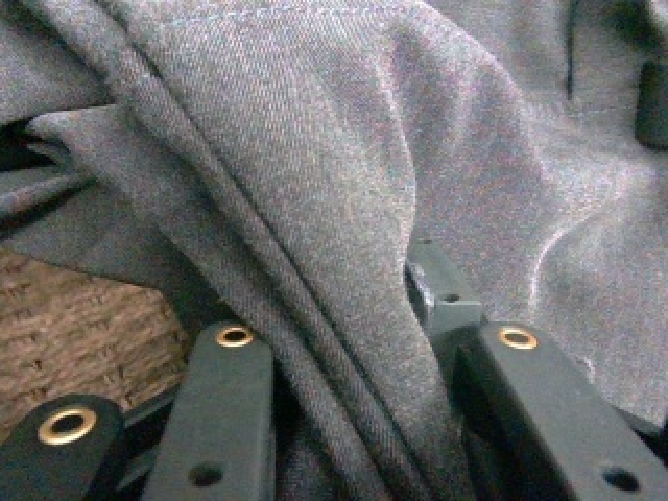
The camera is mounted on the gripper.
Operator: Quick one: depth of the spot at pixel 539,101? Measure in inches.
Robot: Its depth is about 5.2 inches.
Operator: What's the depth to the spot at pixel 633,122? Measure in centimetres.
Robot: About 13.1 centimetres.
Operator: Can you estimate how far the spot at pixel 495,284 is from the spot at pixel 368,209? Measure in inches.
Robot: Just about 1.8 inches.
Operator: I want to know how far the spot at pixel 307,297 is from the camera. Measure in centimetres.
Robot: Roughly 7.0 centimetres from the viewpoint.
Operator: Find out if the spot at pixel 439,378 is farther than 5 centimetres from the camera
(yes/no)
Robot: yes
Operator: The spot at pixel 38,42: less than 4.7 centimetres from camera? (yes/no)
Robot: no
